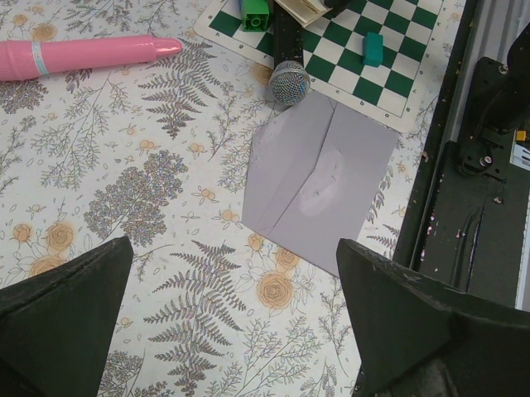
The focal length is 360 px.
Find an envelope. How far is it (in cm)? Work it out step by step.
Position in the image: (323, 148)
Edge pixels: (252, 146), (369, 205)
Apparent span = √((369 - 252)² + (205 - 146)²) = 131 px
True span ≈ 16.2 cm
Distance = focal length × true span / apparent span = 360 × 16.2 / 131 = 44.5 cm
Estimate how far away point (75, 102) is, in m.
0.437
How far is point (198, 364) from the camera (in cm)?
35.4
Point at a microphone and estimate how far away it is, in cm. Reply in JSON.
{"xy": [13, 59], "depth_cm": 40.3}
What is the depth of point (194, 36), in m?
0.492
